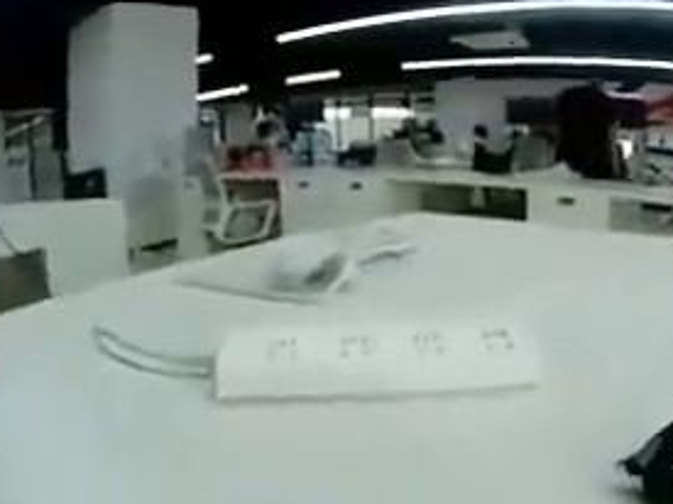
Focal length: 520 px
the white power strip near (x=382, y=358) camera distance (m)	0.31
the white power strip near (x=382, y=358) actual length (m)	0.20
